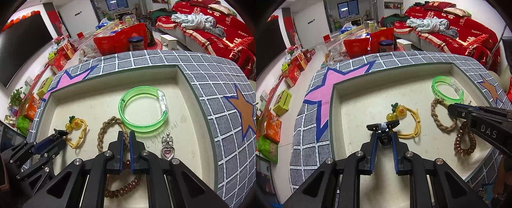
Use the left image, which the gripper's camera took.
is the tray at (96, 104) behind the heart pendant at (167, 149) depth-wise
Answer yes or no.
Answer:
yes
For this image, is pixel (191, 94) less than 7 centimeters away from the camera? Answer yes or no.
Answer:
no
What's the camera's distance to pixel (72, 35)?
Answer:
115 inches
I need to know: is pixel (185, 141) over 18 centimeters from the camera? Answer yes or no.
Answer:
no
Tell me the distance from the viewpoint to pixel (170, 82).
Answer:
7 inches
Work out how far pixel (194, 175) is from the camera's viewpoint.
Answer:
2 inches
